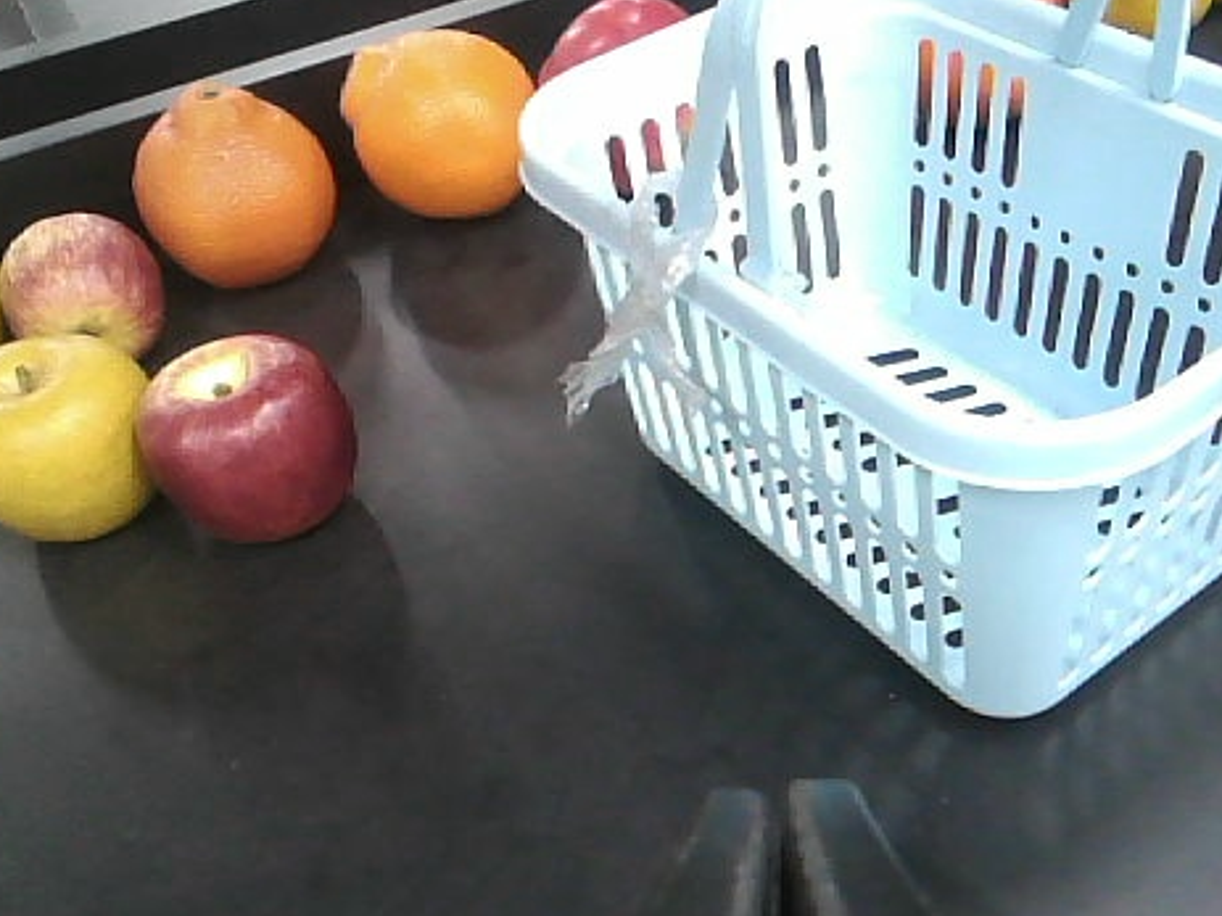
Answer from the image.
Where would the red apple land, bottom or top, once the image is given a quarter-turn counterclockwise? Bottom.
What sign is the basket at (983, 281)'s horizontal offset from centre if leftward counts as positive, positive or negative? Negative.
